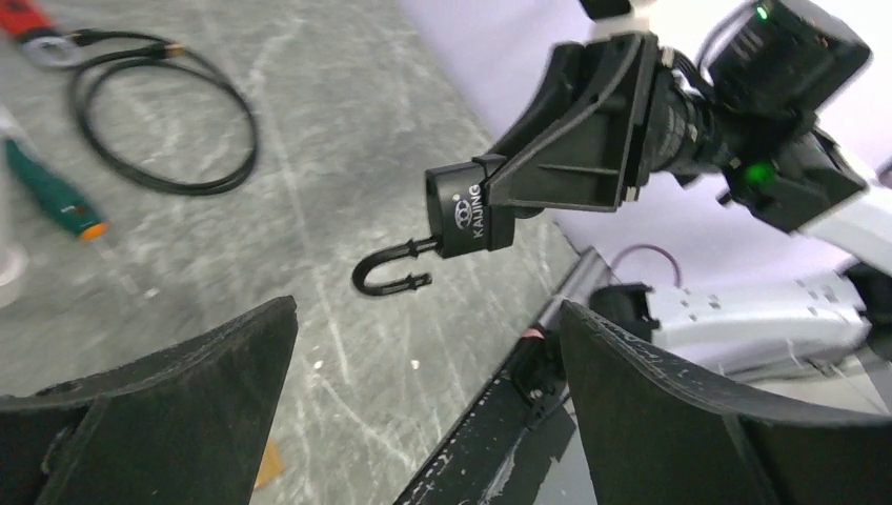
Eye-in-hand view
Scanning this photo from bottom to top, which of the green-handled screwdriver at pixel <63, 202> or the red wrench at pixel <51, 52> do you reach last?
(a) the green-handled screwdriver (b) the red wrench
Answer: b
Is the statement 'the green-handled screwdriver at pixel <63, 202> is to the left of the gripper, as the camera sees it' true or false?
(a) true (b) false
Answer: a
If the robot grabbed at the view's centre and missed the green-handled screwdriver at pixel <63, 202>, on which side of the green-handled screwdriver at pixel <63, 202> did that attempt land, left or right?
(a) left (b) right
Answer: b
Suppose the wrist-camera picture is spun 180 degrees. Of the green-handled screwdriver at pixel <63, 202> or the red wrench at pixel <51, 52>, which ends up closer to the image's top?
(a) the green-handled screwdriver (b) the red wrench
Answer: a
